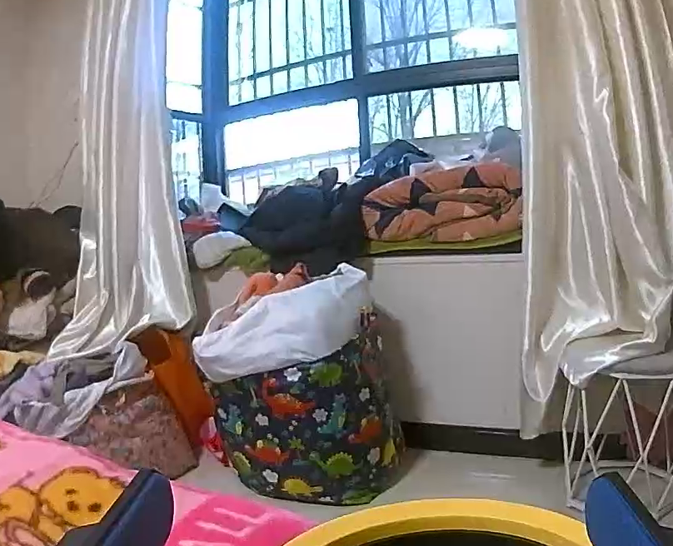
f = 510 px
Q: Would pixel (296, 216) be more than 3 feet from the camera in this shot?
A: yes
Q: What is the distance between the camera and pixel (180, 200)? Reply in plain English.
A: The camera sees pixel (180, 200) at a depth of 7.9 feet.
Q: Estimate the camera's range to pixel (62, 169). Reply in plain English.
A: Relative to the camera, pixel (62, 169) sits at a depth of 7.6 feet.
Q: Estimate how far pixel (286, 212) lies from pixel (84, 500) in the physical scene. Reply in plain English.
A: Between pixel (84, 500) and pixel (286, 212), the distance is 4.8 feet.
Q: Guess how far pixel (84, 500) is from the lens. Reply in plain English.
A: From the viewpoint of this photo, pixel (84, 500) is 1.5 feet away.
